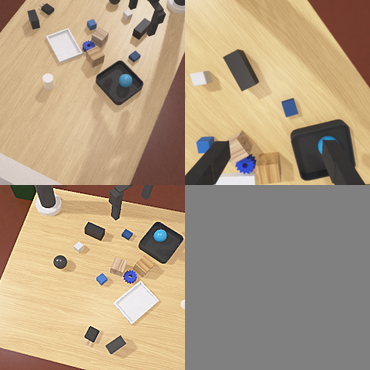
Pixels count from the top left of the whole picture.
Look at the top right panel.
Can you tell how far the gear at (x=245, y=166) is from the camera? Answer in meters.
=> around 0.327m
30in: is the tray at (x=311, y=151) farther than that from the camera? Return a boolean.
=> false
